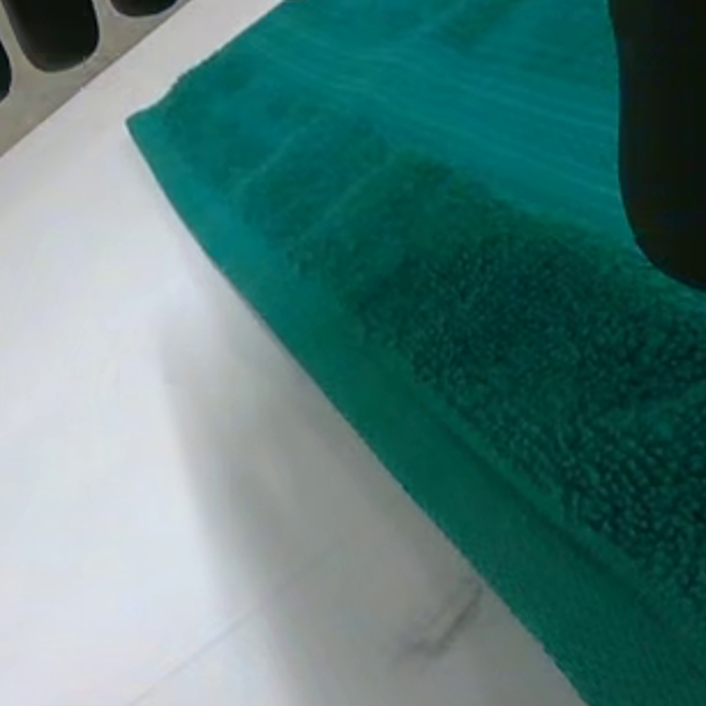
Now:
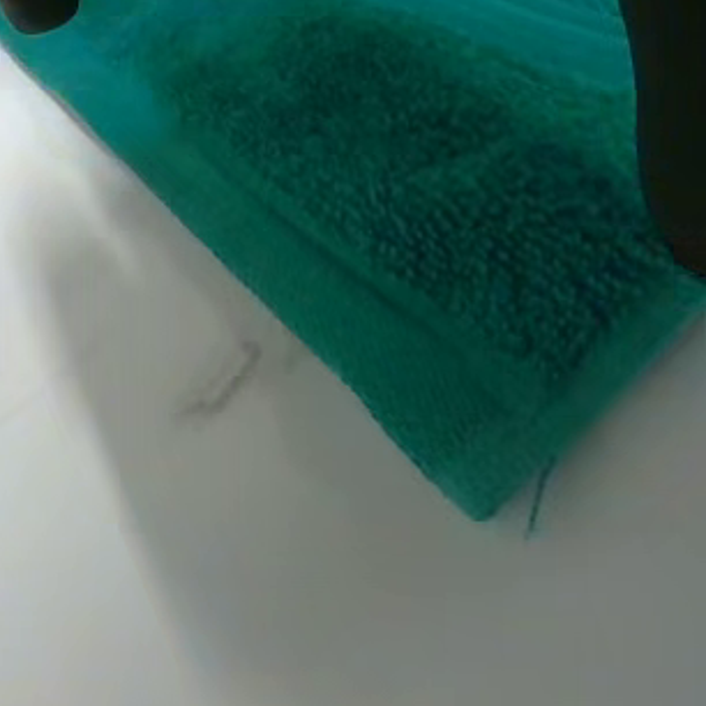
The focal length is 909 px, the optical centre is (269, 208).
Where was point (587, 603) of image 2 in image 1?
out of view
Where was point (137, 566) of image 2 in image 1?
out of view
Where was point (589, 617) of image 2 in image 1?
out of view
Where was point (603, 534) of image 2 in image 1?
out of view
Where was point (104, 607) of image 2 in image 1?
out of view
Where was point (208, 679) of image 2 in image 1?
out of view
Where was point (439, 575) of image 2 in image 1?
out of view
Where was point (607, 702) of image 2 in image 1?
out of view
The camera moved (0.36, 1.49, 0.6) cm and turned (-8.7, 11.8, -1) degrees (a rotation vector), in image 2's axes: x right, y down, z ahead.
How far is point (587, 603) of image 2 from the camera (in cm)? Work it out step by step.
Match in image 1: out of view, so can't triangulate
Estimated depth: about 10.3 cm
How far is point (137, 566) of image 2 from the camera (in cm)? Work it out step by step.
Match in image 1: out of view, so can't triangulate
Estimated depth: about 13.6 cm
